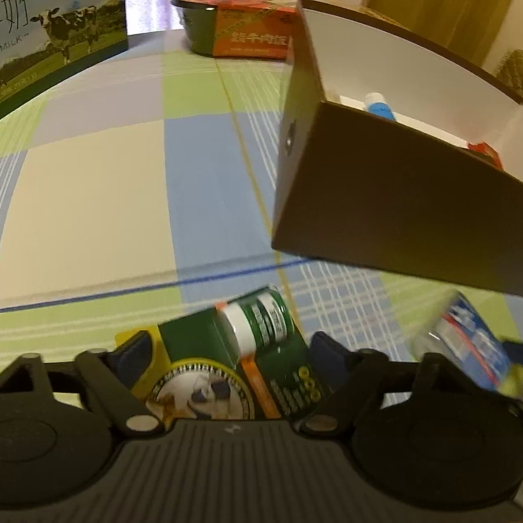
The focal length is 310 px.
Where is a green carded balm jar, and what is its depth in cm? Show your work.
Location: (257, 321)
Edge pixels: (246, 296), (268, 346)
Size in pixels = sqrt((268 - 246)^2 + (346 - 296)^2) = 55 px
Physical size ≈ 3.0 cm
Distance = focal length * physical size / size in pixels = 310 * 3.0 / 55 = 16.9 cm
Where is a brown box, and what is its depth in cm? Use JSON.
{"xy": [372, 192], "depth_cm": 14.1}
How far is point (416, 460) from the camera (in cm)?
4.3
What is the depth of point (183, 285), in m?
0.192
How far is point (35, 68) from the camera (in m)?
0.254
